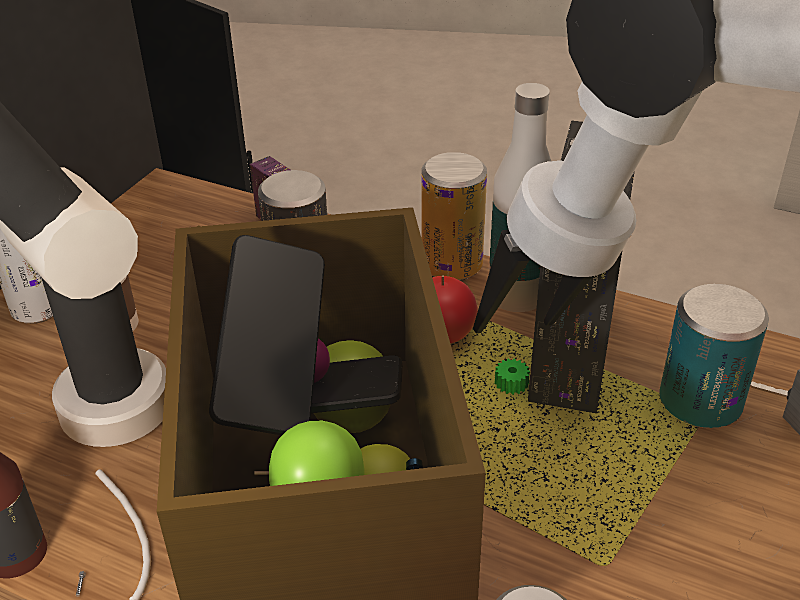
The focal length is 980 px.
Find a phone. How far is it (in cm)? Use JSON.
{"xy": [268, 337], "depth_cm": 74.0}
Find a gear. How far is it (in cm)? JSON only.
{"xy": [512, 376], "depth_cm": 89.5}
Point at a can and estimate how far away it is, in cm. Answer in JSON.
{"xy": [712, 355], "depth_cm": 80.6}
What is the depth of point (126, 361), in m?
0.84
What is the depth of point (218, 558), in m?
0.62
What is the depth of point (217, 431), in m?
0.86
